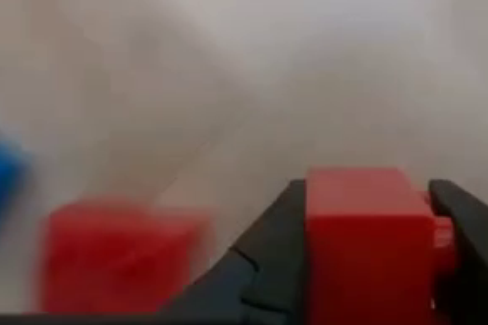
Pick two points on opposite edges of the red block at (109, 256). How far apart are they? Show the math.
Physical size ≈ 3.2 cm
Edges: (42, 256), (193, 256)
Size in the image = 193 - 42 = 151 px
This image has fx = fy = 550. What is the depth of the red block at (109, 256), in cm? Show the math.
Depth = focal length · physical size / size in the image = 550 · 3.2 / 151 = 11.7 cm
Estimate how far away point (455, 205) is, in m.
0.09
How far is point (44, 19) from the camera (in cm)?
13.2
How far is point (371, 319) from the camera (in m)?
0.08
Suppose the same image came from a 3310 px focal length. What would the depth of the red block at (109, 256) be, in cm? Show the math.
Depth = focal length · physical size / size in the image = 3310 · 3.2 / 151 = 70.1 cm
